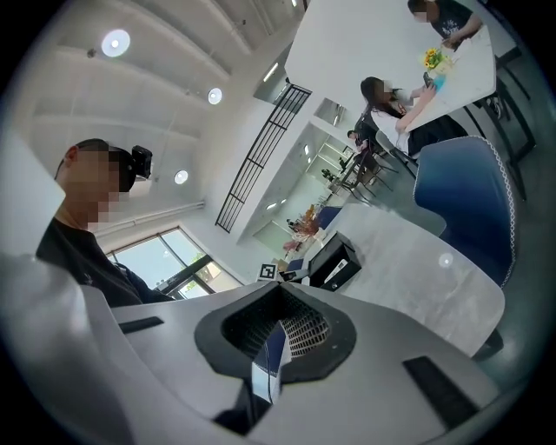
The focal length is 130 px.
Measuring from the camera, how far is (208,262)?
12.912 feet

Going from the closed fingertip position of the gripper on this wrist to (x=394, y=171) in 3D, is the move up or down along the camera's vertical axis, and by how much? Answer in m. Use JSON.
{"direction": "up", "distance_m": 0.851}

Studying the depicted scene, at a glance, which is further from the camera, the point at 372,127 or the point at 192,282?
the point at 192,282

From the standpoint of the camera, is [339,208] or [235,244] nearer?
[339,208]

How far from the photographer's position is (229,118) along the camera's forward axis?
3852 mm

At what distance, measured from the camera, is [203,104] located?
10.911 feet

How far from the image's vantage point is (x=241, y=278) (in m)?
4.009

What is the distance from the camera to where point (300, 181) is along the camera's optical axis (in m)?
6.658

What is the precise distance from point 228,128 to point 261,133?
129.6 centimetres

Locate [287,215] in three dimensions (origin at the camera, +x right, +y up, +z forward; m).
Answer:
(0.483, 0.103, 7.319)

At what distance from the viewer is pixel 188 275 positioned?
3.150 meters

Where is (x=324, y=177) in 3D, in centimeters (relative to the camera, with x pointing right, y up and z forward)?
(231.1, 200.9, 639.6)

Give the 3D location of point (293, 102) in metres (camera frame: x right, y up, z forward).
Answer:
(0.442, 3.644, 3.419)

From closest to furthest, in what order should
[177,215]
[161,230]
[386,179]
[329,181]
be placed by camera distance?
[386,179] → [161,230] → [177,215] → [329,181]

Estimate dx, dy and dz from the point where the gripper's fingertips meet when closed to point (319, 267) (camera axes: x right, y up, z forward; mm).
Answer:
(193, -182, 471)

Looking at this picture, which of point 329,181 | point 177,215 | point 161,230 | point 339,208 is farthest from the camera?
point 329,181

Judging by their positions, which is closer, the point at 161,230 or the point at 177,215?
the point at 161,230

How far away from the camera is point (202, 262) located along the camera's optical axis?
3.784 m

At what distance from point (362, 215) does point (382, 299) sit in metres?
0.494

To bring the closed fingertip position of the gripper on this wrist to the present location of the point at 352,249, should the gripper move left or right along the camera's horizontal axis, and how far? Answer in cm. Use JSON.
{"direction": "right", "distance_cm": 31.4}

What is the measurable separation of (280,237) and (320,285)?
20.706ft

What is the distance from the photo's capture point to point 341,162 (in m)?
5.982

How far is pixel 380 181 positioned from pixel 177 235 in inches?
235.29

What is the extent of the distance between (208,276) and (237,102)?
5.923 m

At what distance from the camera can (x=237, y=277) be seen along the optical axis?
13.288 ft

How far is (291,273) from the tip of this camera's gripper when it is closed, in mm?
408

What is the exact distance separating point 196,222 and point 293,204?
4751 mm
